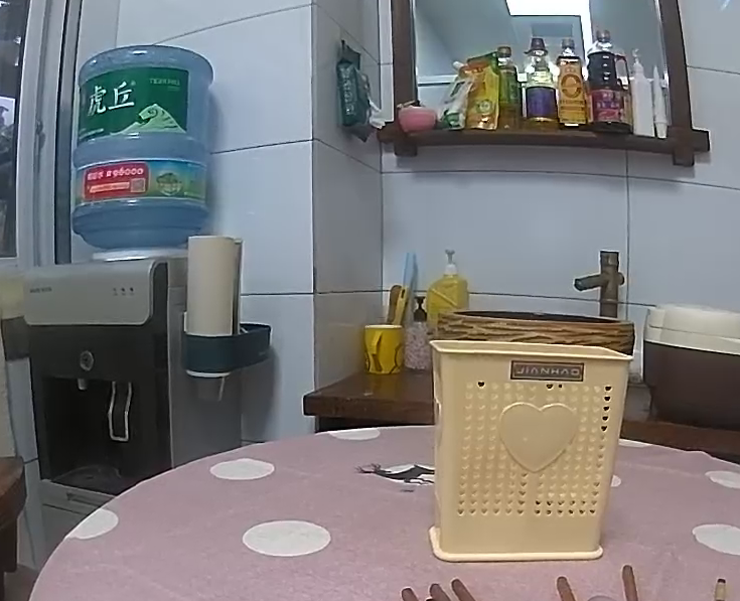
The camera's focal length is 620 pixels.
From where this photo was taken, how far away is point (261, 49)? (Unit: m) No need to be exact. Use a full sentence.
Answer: Measured from the camera, point (261, 49) is 1.18 metres away.
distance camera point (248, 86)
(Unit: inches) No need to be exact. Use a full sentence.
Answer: Point (248, 86) appears at a camera distance of 47 inches.
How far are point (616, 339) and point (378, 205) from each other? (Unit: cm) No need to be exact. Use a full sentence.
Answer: Between point (616, 339) and point (378, 205), the distance is 70 centimetres.
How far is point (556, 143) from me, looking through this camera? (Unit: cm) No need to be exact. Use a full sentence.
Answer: Point (556, 143) appears at a camera distance of 136 centimetres.
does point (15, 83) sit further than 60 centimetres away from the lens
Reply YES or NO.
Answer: YES
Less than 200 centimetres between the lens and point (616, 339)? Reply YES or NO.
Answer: YES
